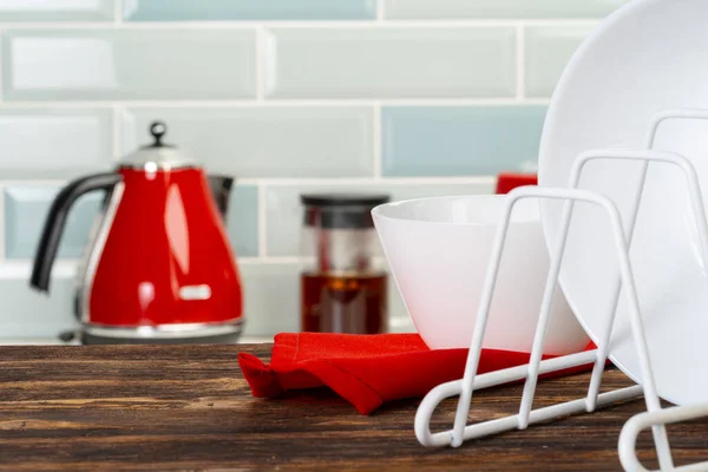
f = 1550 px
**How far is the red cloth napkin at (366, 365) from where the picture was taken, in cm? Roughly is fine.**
about 109 cm

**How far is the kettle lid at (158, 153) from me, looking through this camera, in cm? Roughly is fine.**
about 169 cm

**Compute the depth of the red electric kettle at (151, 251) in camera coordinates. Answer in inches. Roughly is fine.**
about 66 in

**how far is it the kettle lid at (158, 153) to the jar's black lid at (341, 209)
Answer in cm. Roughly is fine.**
about 22 cm

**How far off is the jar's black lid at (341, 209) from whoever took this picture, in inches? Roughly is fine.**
about 69 in

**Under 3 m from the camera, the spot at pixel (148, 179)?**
yes

